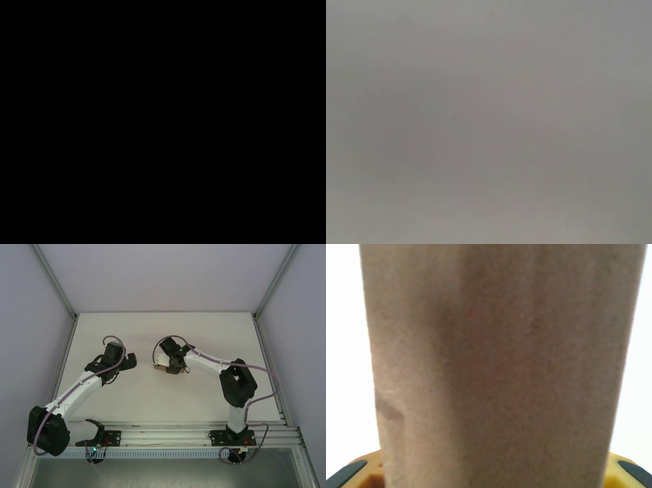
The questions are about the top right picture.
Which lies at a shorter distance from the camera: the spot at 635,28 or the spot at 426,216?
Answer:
the spot at 426,216
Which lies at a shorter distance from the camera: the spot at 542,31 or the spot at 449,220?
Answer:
the spot at 449,220
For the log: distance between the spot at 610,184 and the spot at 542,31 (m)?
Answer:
around 0.104 metres
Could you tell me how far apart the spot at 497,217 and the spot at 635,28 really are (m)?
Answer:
around 0.161 metres
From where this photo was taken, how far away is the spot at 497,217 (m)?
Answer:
around 0.236 metres
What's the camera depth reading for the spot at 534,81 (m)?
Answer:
around 0.271 metres
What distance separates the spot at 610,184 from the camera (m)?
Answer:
around 0.259 metres
